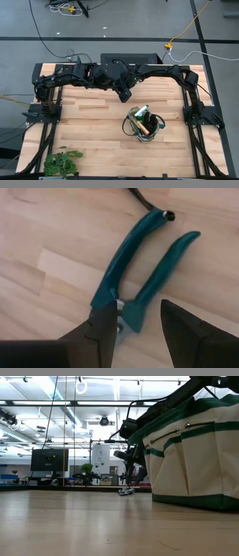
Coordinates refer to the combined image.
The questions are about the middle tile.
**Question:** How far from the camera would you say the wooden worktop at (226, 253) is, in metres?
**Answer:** Depth: 0.121 m.

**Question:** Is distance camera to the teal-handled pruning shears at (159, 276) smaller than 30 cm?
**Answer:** Yes.

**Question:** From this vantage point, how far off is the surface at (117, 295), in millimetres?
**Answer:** That's 140 mm.

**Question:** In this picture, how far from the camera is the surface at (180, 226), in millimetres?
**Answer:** Roughly 130 mm.

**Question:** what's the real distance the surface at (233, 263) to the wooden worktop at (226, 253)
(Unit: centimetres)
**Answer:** Approximately 0.9 cm.

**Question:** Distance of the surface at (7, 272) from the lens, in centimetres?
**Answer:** 18.2 cm or so.

